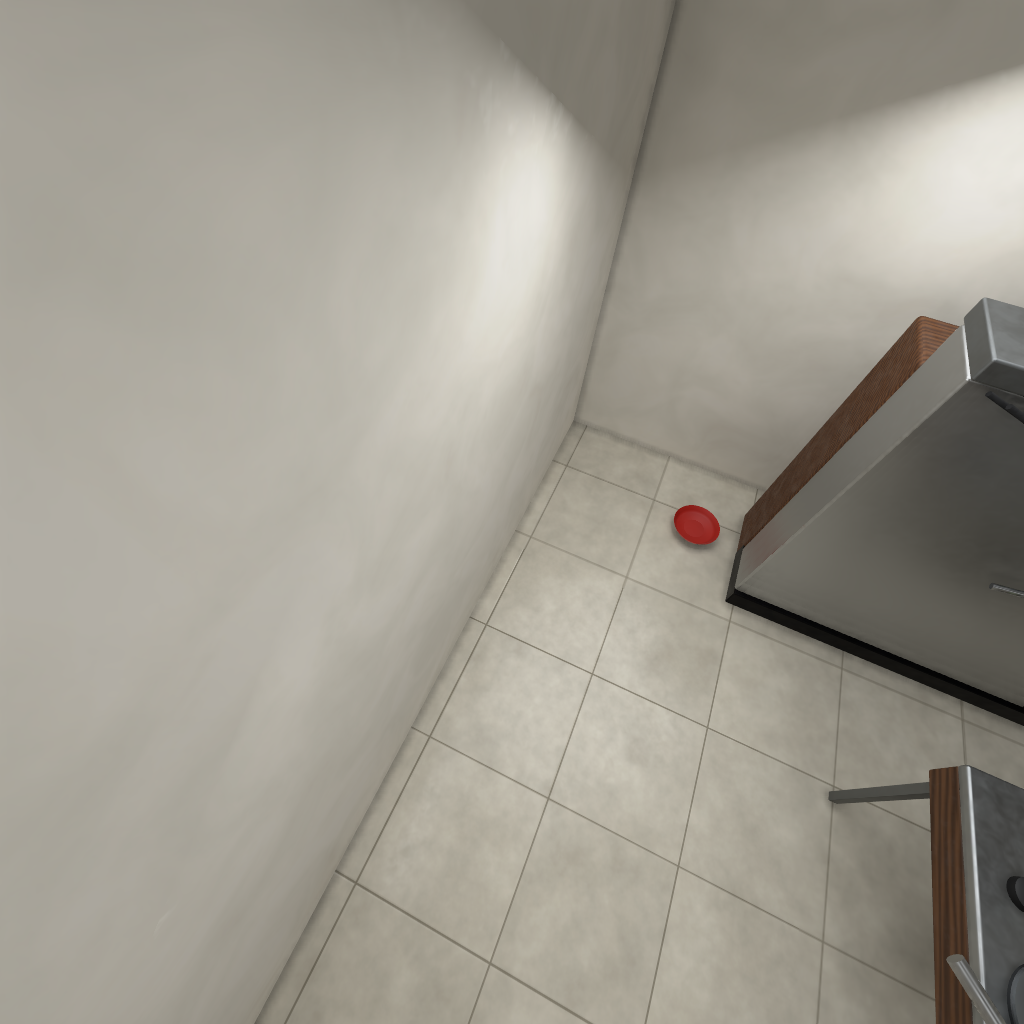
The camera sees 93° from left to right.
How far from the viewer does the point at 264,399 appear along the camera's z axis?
0.62m

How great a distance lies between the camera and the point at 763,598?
2.62 meters

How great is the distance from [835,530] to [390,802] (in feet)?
7.33

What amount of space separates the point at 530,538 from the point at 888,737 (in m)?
2.05

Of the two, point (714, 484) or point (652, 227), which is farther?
point (714, 484)

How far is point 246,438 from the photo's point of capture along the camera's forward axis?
24.26 inches

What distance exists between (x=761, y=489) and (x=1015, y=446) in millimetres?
1701

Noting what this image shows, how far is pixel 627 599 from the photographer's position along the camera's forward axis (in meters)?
2.72

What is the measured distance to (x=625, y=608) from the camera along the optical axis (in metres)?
2.69

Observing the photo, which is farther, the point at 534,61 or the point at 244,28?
the point at 534,61

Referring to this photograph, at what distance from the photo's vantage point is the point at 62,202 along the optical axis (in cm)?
35.7

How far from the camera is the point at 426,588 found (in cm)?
163.4

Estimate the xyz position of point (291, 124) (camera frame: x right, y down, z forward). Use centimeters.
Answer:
(-22.8, -40.1, 50.5)

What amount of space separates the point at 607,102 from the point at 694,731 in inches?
99.37

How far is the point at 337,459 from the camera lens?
828 millimetres

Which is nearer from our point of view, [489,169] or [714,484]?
[489,169]

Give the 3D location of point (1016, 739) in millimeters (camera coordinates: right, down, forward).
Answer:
(2528, 1140, 2444)

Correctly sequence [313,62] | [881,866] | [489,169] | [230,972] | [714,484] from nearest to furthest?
[313,62], [489,169], [230,972], [881,866], [714,484]

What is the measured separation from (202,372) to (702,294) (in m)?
2.45

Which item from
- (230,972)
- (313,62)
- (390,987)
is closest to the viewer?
(313,62)

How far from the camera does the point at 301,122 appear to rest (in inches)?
20.27

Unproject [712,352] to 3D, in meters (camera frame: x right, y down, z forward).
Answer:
(1.072, -0.853, 2.609)

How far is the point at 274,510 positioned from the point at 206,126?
45.6 centimetres
